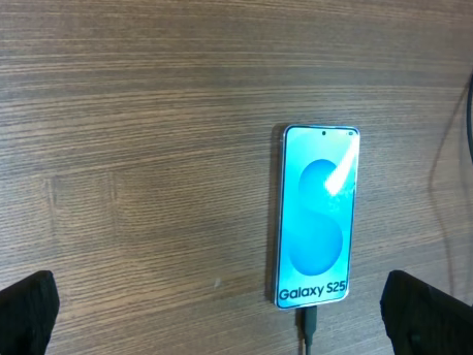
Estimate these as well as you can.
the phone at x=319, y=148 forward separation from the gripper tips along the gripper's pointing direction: 0.170 meters
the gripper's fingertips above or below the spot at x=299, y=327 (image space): above
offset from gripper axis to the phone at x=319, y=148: 0.076 meters to the right, 0.026 meters down
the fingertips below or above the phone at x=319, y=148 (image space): below
